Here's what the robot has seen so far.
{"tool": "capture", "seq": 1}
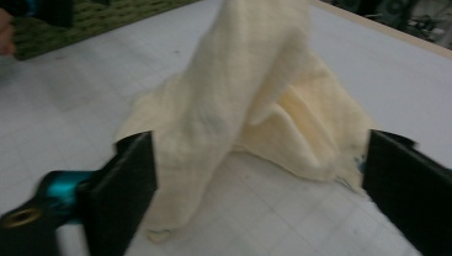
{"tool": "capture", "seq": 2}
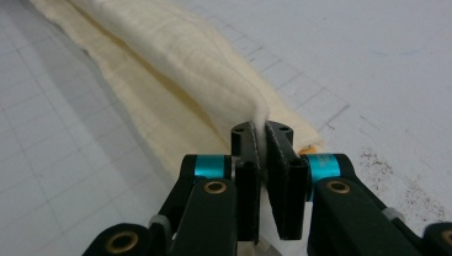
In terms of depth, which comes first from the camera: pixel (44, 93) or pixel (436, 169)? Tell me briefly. Pixel (436, 169).
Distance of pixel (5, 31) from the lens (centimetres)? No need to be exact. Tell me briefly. I'd say 22 cm.
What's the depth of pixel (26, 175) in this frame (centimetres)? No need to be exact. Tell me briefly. I'd say 14 cm.
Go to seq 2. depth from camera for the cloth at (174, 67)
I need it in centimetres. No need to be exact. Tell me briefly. I'd say 14 cm.
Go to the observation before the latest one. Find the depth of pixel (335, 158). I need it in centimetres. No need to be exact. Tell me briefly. It's roughly 19 cm from the lens.
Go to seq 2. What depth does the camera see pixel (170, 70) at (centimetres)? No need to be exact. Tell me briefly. 15 cm from the camera.
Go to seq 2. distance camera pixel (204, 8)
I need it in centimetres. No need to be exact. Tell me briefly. Around 24 cm.
